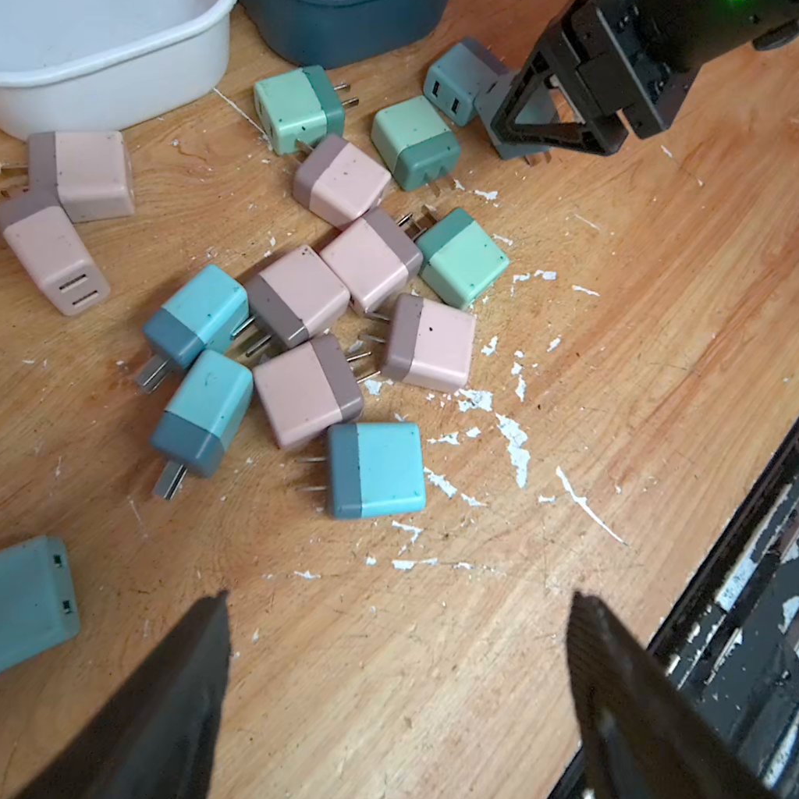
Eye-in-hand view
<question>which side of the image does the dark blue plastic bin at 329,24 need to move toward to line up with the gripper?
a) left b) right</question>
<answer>b)</answer>
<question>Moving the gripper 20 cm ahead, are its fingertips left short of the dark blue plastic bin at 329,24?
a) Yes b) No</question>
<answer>a)</answer>
